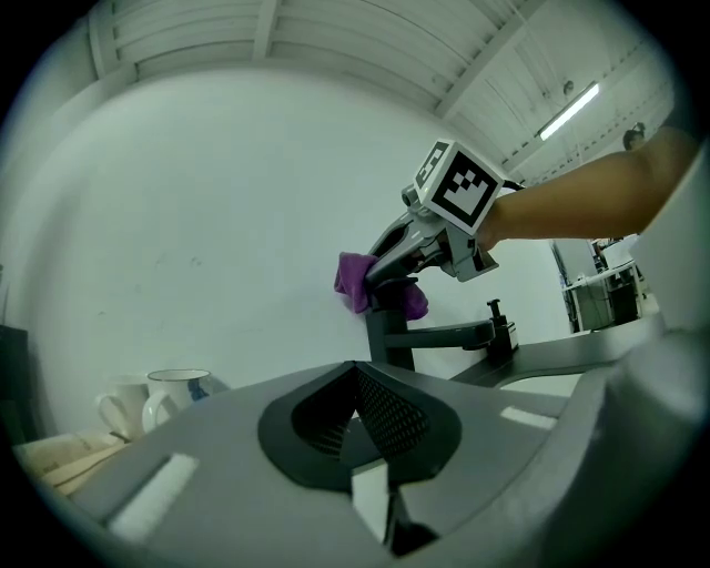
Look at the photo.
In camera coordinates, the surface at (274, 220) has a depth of 26.4 cm.
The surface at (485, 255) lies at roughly 18.4 cm from the camera.
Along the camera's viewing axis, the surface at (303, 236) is 27.4 cm out.
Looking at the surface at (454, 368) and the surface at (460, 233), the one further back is the surface at (454, 368).
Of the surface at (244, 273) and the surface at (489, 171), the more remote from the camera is the surface at (244, 273).
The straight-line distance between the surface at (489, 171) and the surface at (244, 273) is 31.9 cm.
